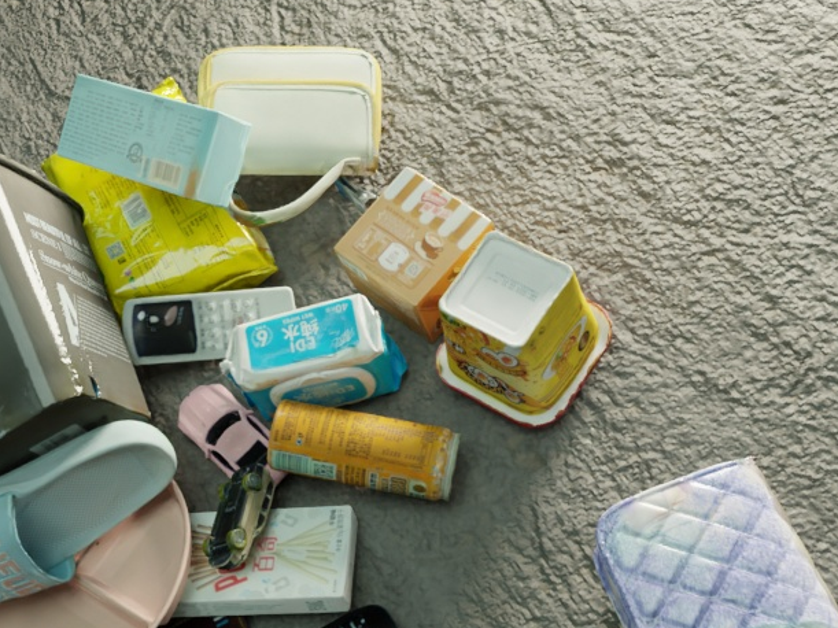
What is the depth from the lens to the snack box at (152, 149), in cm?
108.0
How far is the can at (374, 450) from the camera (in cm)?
99.4
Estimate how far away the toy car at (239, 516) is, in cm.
99.7
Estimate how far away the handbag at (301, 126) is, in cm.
109.7
